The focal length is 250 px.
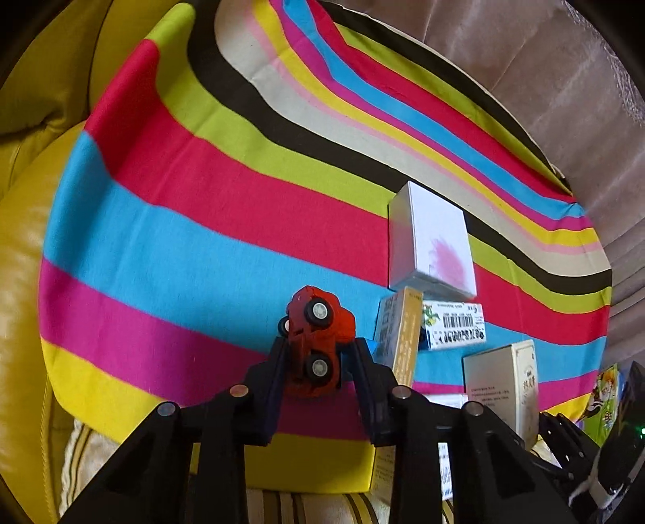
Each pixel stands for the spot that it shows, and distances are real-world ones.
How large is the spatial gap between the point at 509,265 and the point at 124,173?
42.3 centimetres

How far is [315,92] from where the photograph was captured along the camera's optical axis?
0.257 meters

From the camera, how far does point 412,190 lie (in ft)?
0.587

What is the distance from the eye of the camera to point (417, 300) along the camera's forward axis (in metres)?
0.140

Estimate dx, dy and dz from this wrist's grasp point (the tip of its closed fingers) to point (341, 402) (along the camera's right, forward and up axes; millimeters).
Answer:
(14, 1, -37)

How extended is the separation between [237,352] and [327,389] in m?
0.054

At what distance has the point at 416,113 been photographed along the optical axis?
359 millimetres

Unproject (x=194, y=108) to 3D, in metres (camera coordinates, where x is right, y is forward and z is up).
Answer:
(-0.097, 0.144, 0.134)

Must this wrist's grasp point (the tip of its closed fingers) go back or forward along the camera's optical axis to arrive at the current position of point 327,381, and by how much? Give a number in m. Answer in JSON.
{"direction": "back", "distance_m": 0.032}

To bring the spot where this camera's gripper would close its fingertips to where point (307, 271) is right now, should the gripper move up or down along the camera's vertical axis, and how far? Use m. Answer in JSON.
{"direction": "up", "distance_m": 0.039}

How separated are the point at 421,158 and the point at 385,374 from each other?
1.015 ft

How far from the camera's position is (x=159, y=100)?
0.113 m

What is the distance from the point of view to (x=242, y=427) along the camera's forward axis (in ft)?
0.205

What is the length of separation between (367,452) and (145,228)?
19.5cm

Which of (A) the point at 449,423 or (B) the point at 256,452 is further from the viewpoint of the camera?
(B) the point at 256,452

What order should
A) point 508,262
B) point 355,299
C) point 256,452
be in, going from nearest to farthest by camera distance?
point 256,452
point 355,299
point 508,262

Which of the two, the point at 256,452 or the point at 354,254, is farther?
the point at 354,254

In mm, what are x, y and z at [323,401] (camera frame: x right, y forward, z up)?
(3, 128, -70)

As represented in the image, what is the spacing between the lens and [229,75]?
16.0cm

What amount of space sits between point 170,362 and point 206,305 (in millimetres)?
39

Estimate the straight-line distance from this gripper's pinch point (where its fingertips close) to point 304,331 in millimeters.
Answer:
26

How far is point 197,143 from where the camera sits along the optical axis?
152mm

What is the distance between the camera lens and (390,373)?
0.088m

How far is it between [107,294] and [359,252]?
0.564 feet

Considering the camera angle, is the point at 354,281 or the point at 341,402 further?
the point at 354,281

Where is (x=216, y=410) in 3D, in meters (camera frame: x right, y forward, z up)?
(-0.030, 0.063, -0.040)

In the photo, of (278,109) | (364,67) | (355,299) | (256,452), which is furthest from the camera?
(364,67)
